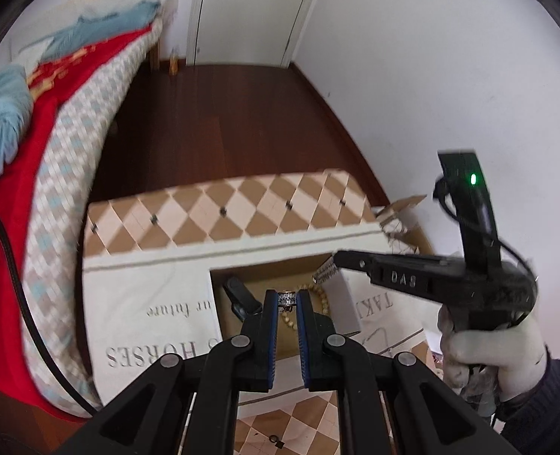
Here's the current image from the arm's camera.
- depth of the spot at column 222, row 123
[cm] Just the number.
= 118.2
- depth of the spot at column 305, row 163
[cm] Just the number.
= 117.5
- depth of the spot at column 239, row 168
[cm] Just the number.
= 104.4
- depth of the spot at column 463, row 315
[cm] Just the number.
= 10.9
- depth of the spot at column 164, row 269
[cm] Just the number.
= 31.3
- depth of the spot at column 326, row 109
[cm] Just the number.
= 145.2
